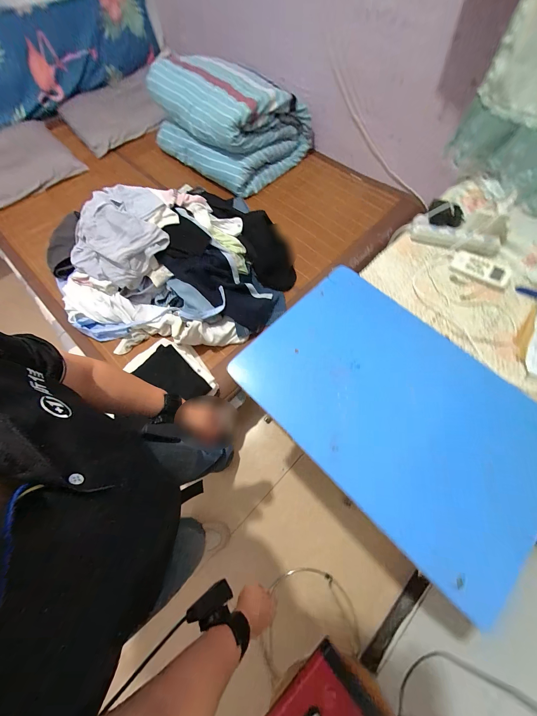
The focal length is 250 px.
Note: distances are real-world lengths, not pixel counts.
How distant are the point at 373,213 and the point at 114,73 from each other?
176.4cm

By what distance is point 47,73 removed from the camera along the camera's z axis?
135.7 cm

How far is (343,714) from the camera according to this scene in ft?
1.709

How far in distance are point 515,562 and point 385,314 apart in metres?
0.481

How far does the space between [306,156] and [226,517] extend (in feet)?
6.071

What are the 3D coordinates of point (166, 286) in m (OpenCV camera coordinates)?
(-0.353, -0.250, 0.879)

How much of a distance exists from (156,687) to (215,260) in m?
0.927

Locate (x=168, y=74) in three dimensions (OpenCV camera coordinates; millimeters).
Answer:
(-455, -1296, 1159)

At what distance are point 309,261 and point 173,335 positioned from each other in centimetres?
65.6

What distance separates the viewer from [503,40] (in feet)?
1.822

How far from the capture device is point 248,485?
114.5 centimetres

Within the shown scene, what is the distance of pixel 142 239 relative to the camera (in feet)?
2.626

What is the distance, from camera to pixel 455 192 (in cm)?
73.5

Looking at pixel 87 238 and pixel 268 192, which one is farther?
pixel 268 192

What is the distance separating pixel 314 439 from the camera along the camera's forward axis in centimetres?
48.6

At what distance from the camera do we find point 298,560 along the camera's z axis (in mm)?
1036

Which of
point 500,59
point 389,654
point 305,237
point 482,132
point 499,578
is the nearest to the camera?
point 499,578

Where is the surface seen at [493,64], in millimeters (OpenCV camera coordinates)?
(515, -671, 580)

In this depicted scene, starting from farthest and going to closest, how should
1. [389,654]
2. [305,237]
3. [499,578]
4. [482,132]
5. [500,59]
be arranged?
1. [305,237]
2. [389,654]
3. [482,132]
4. [500,59]
5. [499,578]

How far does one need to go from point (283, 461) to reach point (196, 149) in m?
1.585

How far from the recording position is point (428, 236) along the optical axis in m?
0.678

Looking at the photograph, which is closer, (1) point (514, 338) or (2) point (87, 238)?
(1) point (514, 338)

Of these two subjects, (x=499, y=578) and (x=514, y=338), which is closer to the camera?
(x=499, y=578)
